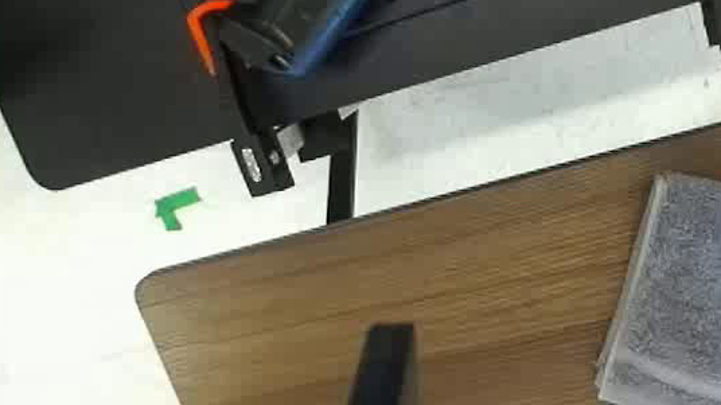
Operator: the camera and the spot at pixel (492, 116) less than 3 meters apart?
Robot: Yes
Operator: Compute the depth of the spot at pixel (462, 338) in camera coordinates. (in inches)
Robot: It's about 27.2 inches away.
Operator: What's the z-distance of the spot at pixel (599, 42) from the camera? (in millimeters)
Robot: About 1294 millimeters.
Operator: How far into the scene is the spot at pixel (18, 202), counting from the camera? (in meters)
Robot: About 1.652 meters from the camera.
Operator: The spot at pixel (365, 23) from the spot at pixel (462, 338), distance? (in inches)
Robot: My estimate is 9.6 inches.
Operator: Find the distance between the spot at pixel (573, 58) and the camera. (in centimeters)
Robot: 131.0 centimeters, roughly.
